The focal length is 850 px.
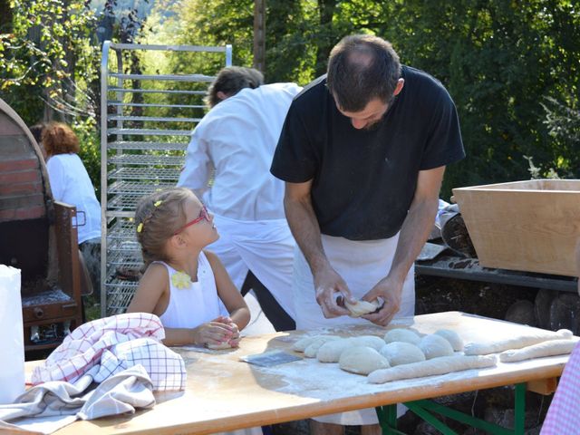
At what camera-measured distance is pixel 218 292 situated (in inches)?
129

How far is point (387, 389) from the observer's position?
7.48 ft

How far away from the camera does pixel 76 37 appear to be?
477 inches

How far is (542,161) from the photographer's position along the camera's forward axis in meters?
11.9

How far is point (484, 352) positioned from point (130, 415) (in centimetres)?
113

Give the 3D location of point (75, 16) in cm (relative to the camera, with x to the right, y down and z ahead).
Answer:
(-254, -238, 1002)

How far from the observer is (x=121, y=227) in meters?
7.10

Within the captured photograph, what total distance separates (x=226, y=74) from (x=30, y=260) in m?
1.53

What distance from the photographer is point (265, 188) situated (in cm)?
477

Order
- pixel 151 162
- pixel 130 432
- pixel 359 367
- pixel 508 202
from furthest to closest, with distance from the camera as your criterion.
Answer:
1. pixel 151 162
2. pixel 508 202
3. pixel 359 367
4. pixel 130 432

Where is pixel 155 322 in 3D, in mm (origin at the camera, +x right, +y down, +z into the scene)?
(-395, 307, 2486)

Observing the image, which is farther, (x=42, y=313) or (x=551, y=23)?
(x=551, y=23)

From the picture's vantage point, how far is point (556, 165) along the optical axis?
1191cm

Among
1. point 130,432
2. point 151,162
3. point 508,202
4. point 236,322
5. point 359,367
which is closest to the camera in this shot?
point 130,432

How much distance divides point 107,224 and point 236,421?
16.0 feet

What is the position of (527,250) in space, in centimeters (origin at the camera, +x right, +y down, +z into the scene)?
(110, 15, 392)

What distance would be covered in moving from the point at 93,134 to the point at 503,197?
10.9m

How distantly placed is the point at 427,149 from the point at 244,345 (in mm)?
1070

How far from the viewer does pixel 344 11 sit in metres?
19.7

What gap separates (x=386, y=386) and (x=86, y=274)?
11.9 ft

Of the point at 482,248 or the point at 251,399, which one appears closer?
the point at 251,399

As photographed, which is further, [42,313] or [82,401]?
[42,313]

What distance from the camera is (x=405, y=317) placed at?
3232 millimetres
